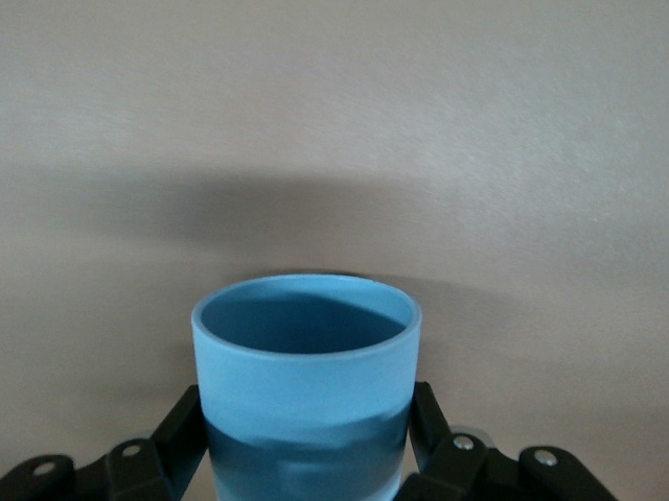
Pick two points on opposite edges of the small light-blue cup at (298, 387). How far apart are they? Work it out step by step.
True span ≈ 6.9 cm
Edge pixels: (200, 387), (413, 387)
Span in the image = 413 − 200 = 213 px
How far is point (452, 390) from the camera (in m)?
0.196
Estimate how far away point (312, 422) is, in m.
0.117
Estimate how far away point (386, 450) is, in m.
0.131
